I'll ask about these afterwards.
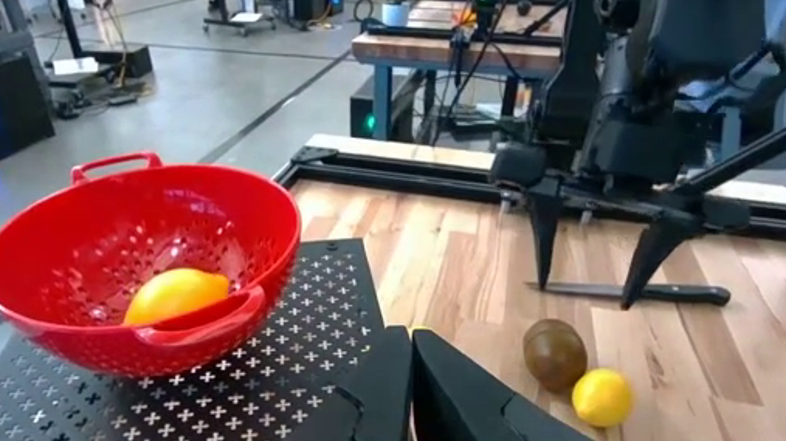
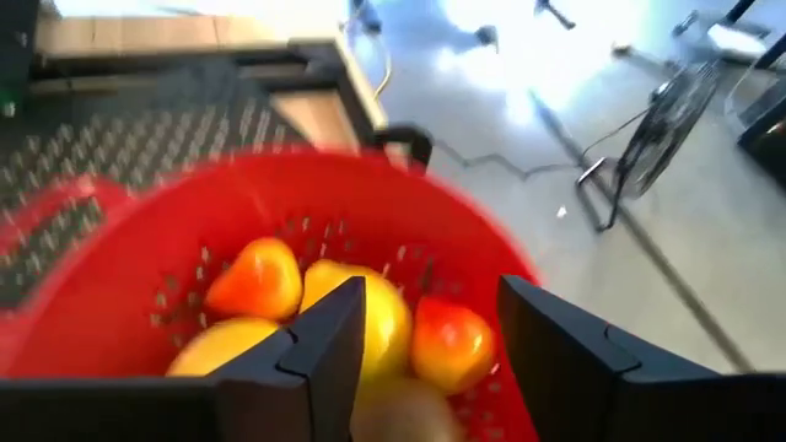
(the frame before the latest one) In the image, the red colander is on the left.
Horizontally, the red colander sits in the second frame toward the left.
